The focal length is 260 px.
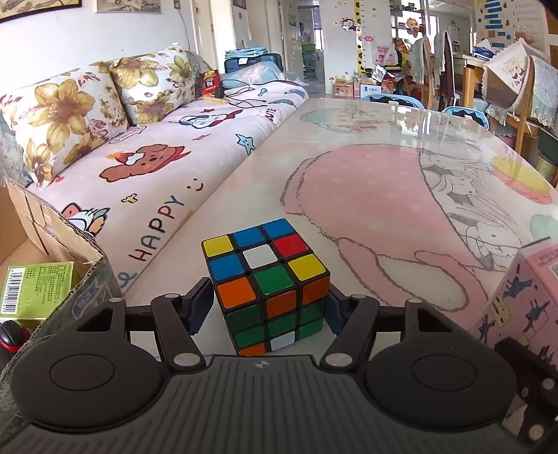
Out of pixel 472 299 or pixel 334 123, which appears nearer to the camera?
pixel 472 299

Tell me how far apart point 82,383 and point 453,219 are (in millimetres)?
264

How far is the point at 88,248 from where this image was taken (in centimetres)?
12.7

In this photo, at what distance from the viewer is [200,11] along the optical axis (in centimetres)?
187.2

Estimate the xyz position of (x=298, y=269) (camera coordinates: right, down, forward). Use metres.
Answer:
(0.014, 0.020, 0.109)

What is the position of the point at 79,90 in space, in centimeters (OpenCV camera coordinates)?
(-53.7, -37.7, 53.7)

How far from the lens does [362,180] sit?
26.3cm

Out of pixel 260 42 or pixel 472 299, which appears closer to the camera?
pixel 472 299

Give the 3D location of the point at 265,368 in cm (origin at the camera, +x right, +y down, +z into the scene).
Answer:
(0.0, 3.6, 5.7)

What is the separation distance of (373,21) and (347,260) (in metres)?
3.621

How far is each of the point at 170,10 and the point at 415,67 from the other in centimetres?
210.6

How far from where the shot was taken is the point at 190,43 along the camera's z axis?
4.801 ft

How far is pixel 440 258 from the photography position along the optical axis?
0.156 metres

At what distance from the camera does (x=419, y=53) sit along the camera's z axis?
5.285 ft

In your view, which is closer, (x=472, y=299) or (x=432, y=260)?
(x=472, y=299)

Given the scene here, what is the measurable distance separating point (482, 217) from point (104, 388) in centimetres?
28.9

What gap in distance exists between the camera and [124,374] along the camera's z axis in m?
0.048

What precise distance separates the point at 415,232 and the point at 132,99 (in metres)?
0.998

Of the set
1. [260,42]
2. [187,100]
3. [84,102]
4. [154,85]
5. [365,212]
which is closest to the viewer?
[365,212]

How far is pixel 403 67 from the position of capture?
7.583 feet

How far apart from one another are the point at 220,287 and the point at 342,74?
12.455 feet

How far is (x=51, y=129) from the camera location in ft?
1.519

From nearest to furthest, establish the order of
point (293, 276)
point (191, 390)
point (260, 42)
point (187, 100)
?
1. point (191, 390)
2. point (293, 276)
3. point (187, 100)
4. point (260, 42)
